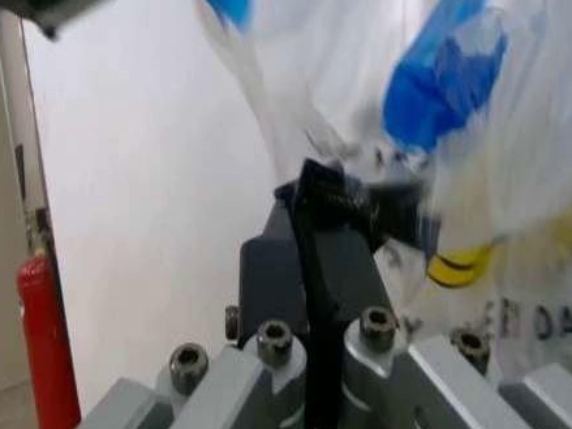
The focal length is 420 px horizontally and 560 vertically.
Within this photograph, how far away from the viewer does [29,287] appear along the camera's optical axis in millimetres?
820

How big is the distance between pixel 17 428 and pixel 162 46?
126.2 cm

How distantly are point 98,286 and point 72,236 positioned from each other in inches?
3.96

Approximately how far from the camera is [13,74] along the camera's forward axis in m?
1.82

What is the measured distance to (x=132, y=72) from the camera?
24.15 inches

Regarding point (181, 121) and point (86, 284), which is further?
point (86, 284)

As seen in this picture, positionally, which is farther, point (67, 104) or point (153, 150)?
point (67, 104)

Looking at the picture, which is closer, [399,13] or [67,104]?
[399,13]

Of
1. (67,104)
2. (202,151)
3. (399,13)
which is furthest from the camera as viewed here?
(67,104)

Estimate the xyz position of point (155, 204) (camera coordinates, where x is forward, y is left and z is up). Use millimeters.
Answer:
(607, 191, 11)

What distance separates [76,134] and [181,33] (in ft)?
0.99

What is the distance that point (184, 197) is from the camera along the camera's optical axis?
56.9 centimetres

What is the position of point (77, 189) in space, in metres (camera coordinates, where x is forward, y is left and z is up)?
(0.735, 0.376, 0.034)

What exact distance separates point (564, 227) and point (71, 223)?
0.75m

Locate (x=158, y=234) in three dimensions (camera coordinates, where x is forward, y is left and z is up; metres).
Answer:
(0.611, 0.189, -0.022)

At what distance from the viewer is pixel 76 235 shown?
0.75 meters

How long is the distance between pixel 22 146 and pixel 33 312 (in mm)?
1318

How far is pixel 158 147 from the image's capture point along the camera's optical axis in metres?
0.59

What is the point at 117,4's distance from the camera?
62.6 centimetres

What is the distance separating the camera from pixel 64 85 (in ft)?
2.40

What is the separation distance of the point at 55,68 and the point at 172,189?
35.5 centimetres

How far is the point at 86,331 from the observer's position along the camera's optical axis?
0.76 m

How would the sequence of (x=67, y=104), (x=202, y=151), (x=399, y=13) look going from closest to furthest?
(x=399, y=13) < (x=202, y=151) < (x=67, y=104)
